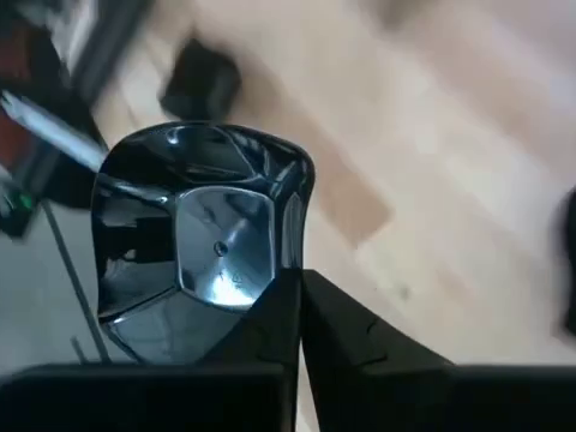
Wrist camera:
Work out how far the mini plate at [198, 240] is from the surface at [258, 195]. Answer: 2.6 cm
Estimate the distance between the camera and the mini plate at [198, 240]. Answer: 13.1 cm
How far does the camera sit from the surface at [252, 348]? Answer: 6.2 cm
